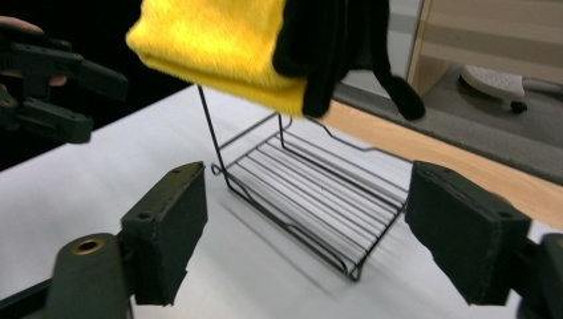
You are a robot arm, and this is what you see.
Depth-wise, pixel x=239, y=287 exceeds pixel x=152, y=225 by 0.216 meters.
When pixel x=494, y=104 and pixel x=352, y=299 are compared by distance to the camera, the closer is pixel x=352, y=299.
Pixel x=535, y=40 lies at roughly 1.021 meters from the camera.
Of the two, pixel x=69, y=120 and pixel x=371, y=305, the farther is pixel x=371, y=305.
